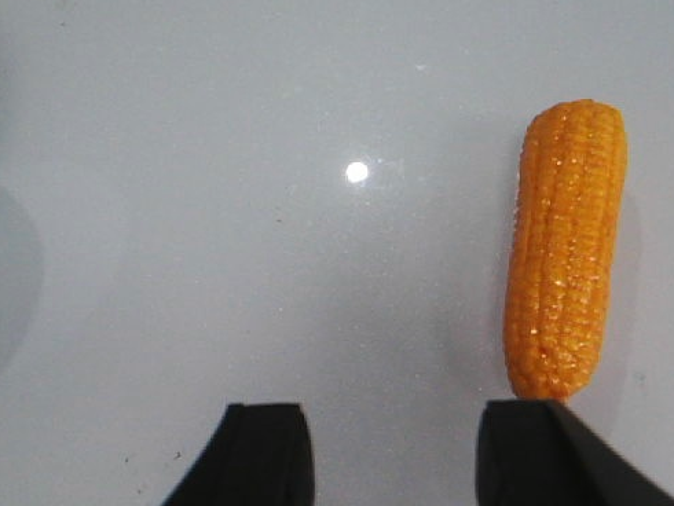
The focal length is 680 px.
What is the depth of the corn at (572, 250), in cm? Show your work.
Real size: about 3.9 cm
Edges: (513, 244), (613, 255)
Size in the image = sqrt((613 - 513)^2 + (255 - 244)^2) = 101 px
Depth = focal length * real size / size in the image = 680 * 3.9 / 101 = 26.3 cm
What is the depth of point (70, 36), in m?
0.41
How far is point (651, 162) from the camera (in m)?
0.32
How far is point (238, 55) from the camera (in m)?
0.38
